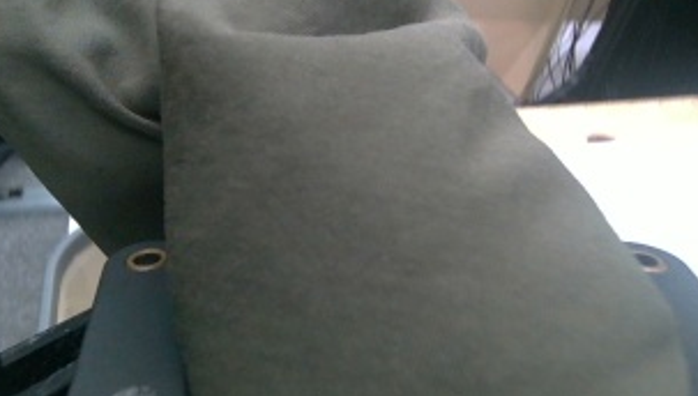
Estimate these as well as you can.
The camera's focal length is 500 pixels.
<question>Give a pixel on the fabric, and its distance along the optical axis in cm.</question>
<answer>x=376, y=240, 6 cm</answer>
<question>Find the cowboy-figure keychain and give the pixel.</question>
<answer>I can't find the cowboy-figure keychain in this picture.</answer>
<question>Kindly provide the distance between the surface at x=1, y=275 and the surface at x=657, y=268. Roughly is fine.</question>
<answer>130 cm</answer>
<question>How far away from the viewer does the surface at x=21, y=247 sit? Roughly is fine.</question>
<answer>114 cm</answer>
